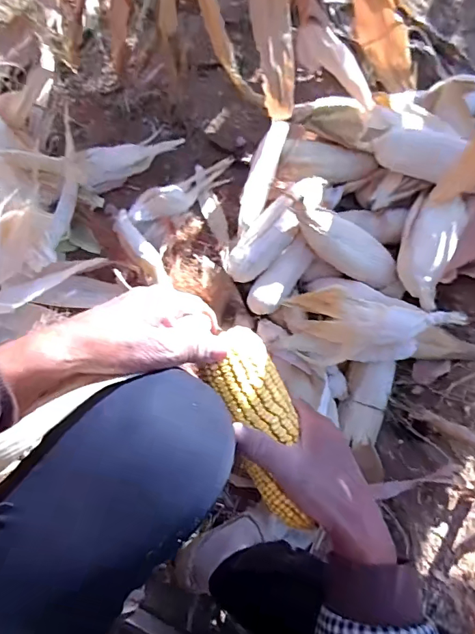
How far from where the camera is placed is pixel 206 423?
308 mm

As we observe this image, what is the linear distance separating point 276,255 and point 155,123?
0.348 meters

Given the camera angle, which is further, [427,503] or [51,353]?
[427,503]

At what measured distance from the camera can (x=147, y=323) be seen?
31.7 cm

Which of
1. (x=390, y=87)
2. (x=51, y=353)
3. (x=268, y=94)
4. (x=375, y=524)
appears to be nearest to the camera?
(x=51, y=353)

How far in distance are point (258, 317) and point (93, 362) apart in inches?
19.36

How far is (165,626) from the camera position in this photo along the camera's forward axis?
2.038 ft

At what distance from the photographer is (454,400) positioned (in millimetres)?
702

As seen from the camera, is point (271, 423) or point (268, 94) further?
point (268, 94)

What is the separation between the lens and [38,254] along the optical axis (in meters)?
0.624

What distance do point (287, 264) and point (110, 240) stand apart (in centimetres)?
31.2

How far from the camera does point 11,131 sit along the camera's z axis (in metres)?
0.702

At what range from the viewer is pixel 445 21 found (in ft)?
3.463

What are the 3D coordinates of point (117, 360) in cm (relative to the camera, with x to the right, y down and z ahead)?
(-8.4, 3.0, 30.2)

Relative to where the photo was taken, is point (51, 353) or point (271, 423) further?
point (271, 423)

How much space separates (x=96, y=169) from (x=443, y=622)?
86.1 cm

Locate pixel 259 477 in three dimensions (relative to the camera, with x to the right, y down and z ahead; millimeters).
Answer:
(18, 133, 358)

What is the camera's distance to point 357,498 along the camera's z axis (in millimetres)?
325

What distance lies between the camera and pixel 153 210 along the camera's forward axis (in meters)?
0.737

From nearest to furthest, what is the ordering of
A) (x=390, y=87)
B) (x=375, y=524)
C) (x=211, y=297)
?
1. (x=375, y=524)
2. (x=211, y=297)
3. (x=390, y=87)

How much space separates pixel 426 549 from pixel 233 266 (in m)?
0.516

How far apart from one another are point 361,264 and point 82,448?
57.1 centimetres

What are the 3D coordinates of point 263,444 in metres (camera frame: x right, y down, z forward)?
(0.020, 0.098, 0.334)
